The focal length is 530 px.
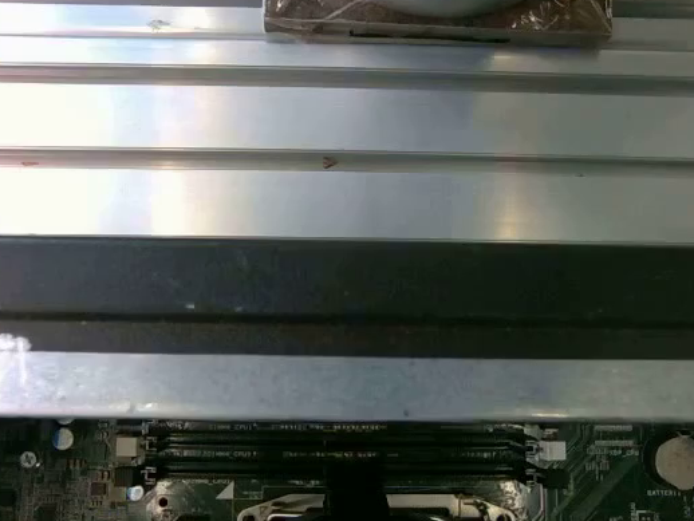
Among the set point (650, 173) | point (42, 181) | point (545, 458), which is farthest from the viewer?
point (650, 173)

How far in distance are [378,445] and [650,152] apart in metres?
0.184

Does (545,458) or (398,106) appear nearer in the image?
(545,458)

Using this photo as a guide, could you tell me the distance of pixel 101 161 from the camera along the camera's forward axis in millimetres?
236

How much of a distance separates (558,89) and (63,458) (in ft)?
0.869

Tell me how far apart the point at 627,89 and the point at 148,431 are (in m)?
0.259

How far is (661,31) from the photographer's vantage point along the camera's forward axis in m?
0.265

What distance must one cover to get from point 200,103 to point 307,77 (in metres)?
0.051

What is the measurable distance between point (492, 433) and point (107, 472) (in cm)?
14.4

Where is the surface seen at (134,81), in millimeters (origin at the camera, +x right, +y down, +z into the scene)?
(-98, -83, 243)

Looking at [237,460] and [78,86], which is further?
[78,86]

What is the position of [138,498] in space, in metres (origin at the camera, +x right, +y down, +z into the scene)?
(-0.074, 0.085, 0.180)

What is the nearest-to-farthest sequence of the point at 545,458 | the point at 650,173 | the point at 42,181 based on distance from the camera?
the point at 545,458, the point at 42,181, the point at 650,173

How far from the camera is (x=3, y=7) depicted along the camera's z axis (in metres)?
0.242

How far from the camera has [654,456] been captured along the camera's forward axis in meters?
0.199

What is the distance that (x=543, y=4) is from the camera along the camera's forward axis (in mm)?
251

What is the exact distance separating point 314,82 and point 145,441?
170mm

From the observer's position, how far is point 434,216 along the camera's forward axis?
24.2 cm

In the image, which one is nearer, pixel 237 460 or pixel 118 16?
pixel 237 460

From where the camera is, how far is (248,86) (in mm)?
246

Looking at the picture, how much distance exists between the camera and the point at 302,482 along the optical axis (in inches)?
7.55

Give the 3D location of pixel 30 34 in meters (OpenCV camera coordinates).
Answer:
(-0.147, -0.105, 0.242)

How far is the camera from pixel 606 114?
256 millimetres
